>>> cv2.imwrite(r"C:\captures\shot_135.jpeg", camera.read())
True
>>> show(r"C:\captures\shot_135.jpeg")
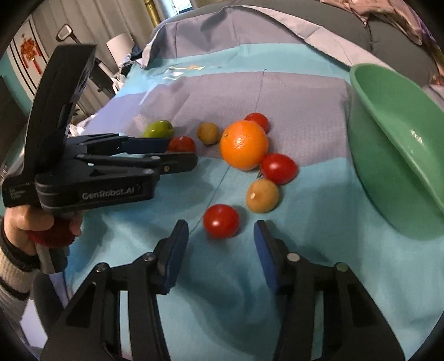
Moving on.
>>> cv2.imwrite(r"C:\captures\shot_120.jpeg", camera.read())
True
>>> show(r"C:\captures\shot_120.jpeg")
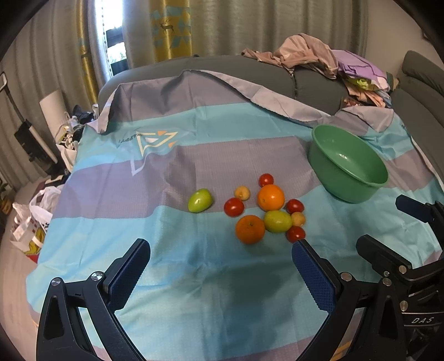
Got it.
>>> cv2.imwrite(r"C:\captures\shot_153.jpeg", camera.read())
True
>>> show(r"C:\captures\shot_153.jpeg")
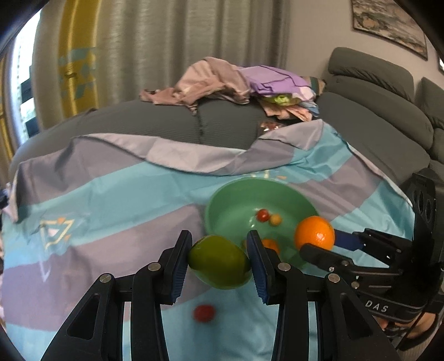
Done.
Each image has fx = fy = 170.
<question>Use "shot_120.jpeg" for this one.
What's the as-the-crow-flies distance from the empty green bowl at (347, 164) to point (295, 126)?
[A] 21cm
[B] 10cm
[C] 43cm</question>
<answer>A</answer>
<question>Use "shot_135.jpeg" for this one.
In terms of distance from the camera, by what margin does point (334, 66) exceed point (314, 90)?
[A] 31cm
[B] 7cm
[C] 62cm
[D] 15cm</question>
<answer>B</answer>
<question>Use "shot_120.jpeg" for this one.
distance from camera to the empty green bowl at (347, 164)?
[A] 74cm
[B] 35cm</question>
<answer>B</answer>
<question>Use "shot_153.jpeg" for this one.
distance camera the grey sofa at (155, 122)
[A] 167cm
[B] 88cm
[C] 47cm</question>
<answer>C</answer>
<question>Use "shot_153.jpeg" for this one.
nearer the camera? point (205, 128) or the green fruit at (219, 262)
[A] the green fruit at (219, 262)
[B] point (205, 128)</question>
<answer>A</answer>
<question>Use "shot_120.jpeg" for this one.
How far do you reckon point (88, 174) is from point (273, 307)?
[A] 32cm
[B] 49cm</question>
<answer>B</answer>
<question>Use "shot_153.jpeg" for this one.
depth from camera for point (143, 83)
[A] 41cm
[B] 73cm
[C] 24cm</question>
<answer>B</answer>
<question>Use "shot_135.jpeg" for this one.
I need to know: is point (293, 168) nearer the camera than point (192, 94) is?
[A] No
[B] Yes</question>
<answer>B</answer>
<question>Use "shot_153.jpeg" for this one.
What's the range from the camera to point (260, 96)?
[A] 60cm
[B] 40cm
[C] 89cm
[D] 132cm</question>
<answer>A</answer>
